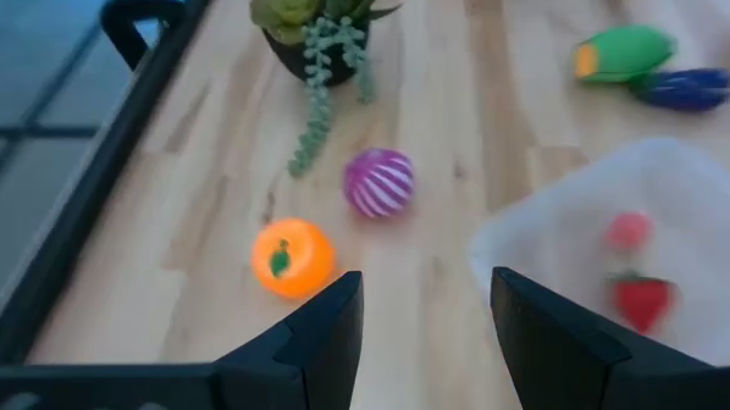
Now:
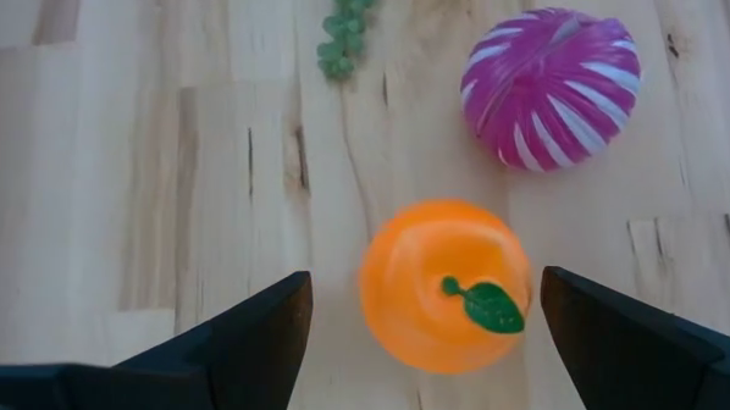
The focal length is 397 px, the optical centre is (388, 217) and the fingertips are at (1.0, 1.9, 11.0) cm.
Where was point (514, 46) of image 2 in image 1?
[356, 159]
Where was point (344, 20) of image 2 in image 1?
[303, 151]
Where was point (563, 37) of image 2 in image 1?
[372, 156]
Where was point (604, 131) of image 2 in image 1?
[395, 197]
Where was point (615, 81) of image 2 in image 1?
[394, 175]
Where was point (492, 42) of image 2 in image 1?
[352, 158]
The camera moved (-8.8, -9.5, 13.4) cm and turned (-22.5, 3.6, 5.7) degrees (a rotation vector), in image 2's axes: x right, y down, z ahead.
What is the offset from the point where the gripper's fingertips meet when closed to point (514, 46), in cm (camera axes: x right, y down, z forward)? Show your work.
Same point in image 1: (356, 159)
Lens distortion: small
Corrected for the turn = (356, 159) rotated by (22.5, -3.6, -5.7) degrees = (308, -15)
Disparity in x = 308 − 514 = -206 px
Pixels from centre = 308 − 388 = -80 px
Depth = (focal length × move right − pixels from centre × move ahead) / disparity = (397 × (-8.8) − (-80) × 13.4) / (-206) = (-3493.6 − (-1072)) / (-206) = -2421.6 / (-206) = 11.8 cm
Right of the camera = (x − centre x) × depth / focal length = (514 − 388) × 11.8 / 397 = 3.7 cm
Down from the camera = (y − centre y) × depth / focal length = (46 − 217) × 11.8 / 397 = -5.1 cm
Offset = (right, down, depth) − fingertips = (3.7, -5.1, 11.8) − (1.0, 1.9, 11.0) = (2.7, -7.0, 0.8) cm
Would the fingertips close on that exact spot? no
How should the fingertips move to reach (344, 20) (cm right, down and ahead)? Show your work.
Same point in image 1: (303, 151)
Lens distortion: small
Corrected for the turn = (303, 151) rotated by (22.5, -3.6, -5.7) degrees = (244, -21)
Disparity in x = 244 − 344 = -100 px
Pixels from centre = 244 − 388 = -144 px
Depth = (focal length × move right − pixels from centre × move ahead) / disparity = (397 × (-8.8) − (-144) × 13.4) / (-100) = (-3493.6 − (-1929.6)) / (-100) = -1564 / (-100) = 15.6 cm
Right of the camera = (x − centre x) × depth / focal length = (344 − 388) × 15.6 / 397 = -1.7 cm
Down from the camera = (y − centre y) × depth / focal length = (20 − 217) × 15.6 / 397 = -7.7 cm
Offset = (right, down, depth) − fingertips = (-1.7, -7.7, 15.6) − (1.0, 1.9, 11.0) = (-2.7, -9.6, 4.6) cm
Would the fingertips close on that exact spot? no
